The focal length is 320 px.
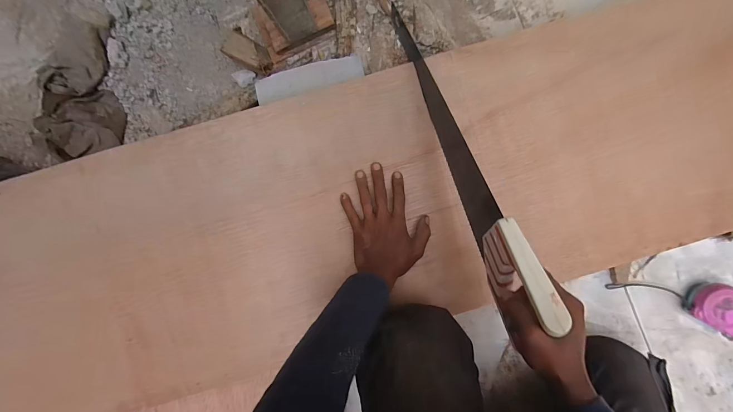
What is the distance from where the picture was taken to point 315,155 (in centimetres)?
51.0

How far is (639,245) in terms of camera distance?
506mm

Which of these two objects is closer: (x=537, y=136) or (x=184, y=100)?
(x=537, y=136)

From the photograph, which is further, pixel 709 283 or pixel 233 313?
pixel 709 283

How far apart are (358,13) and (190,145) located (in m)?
0.43

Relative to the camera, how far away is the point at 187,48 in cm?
69.4

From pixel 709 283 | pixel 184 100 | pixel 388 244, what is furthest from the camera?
pixel 184 100

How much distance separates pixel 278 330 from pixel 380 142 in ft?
1.10

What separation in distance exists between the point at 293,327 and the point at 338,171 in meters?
0.25

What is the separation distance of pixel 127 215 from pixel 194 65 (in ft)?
1.24

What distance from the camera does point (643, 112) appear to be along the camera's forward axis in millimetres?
511

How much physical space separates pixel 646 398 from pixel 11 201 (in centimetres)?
98.7

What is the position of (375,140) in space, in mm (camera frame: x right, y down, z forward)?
(14, -104, 506)

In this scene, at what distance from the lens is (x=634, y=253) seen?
1.662 ft

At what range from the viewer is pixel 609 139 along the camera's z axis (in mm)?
510

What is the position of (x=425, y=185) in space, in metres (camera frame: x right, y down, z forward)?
(0.094, -0.033, 0.509)

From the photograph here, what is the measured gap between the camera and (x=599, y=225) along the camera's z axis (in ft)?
1.67

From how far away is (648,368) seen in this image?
0.50 meters

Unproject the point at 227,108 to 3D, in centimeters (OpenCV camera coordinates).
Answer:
(-28.7, -20.2, 65.9)

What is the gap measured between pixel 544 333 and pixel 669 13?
580 millimetres

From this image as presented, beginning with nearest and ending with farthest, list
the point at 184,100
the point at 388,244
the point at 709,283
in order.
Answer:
the point at 388,244 → the point at 709,283 → the point at 184,100

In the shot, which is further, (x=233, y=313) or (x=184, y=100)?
(x=184, y=100)

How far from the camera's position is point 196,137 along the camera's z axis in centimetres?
49.2
